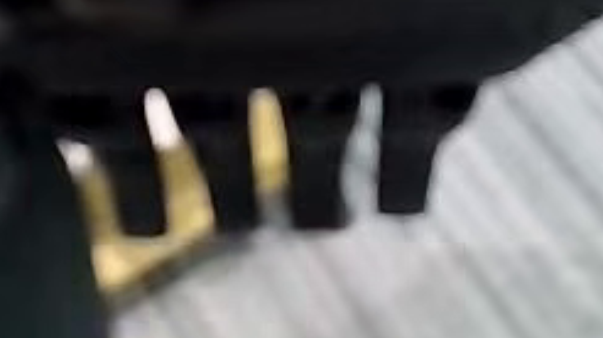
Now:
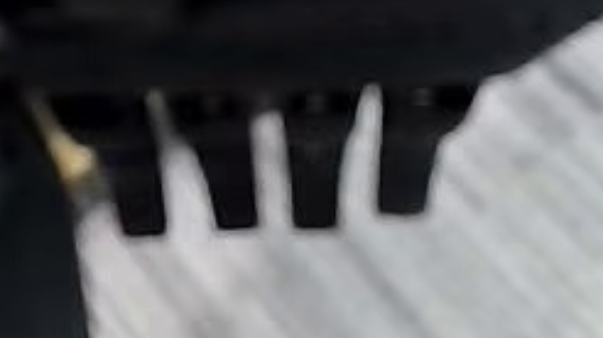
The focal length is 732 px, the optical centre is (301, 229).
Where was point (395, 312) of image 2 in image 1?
out of view
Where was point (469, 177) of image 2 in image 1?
[534, 331]
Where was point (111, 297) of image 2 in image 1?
out of view
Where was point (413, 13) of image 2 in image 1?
on the gripper
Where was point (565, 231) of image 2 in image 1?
out of view
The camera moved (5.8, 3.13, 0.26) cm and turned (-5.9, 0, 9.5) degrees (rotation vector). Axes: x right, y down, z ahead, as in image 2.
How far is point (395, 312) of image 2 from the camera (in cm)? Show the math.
In image 1: out of view, so can't triangulate
Estimated depth ≈ 58.5 cm
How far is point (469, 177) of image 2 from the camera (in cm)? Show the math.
In image 1: (534, 331)
Lens distortion: small
Corrected for the turn = (534, 331) rotated by (5.9, 0, -9.5) degrees = (540, 216)
Parallax in x = 540 - 469 = 71 px
Pixels from centre = 540 - 301 = 239 px
Depth = (focal length × move right - pixels from centre × move ahead) / parallax = (732 × 5.8 - 239 × 0.26) / 71 = (4245.6 - 62.14) / 71 = 4183.46 / 71 = 58.9 cm
